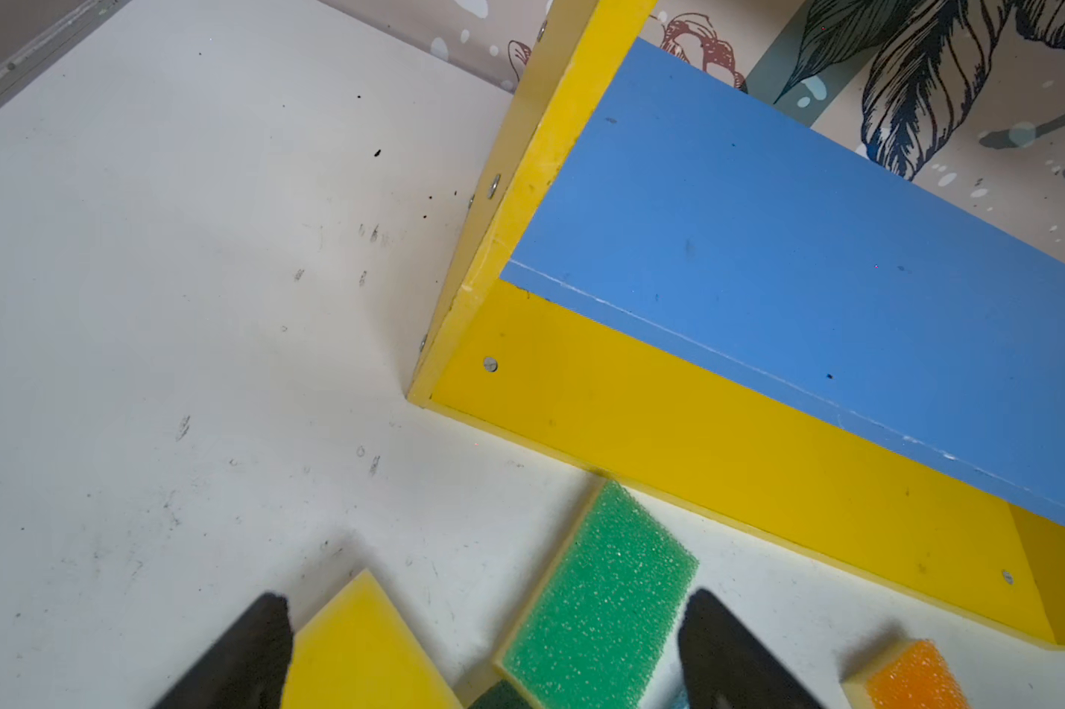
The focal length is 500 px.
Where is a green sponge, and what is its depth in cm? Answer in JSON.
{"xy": [581, 651], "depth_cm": 25.0}
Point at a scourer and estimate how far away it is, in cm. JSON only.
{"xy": [367, 701], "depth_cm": 20.5}
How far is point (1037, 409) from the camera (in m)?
0.26
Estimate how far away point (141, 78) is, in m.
0.35
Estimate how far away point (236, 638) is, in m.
0.08
